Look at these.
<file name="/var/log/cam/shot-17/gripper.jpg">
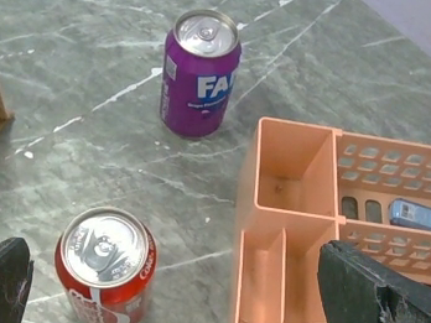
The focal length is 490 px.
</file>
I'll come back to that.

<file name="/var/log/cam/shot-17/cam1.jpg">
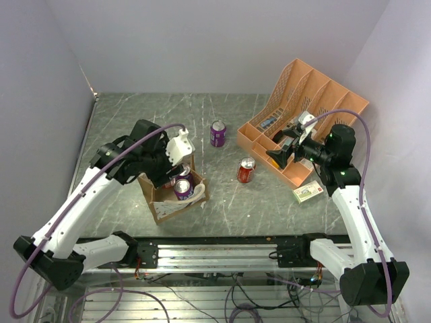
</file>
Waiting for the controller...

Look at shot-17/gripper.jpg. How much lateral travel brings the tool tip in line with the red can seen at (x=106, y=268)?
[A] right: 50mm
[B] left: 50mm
[B]
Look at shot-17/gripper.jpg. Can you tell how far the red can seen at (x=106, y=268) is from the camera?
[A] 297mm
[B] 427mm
[A]
